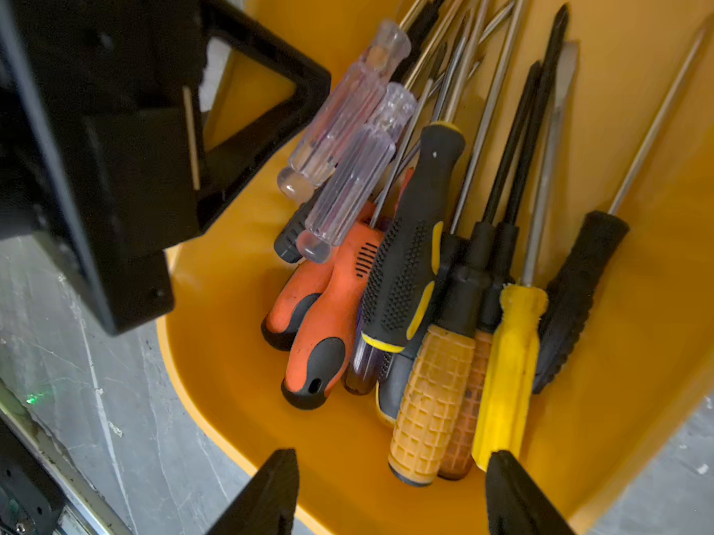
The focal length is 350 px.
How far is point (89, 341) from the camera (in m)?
0.248
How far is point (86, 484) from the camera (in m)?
0.275
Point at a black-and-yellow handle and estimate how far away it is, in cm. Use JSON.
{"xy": [407, 261], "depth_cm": 12.6}
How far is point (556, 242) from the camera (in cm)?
14.8
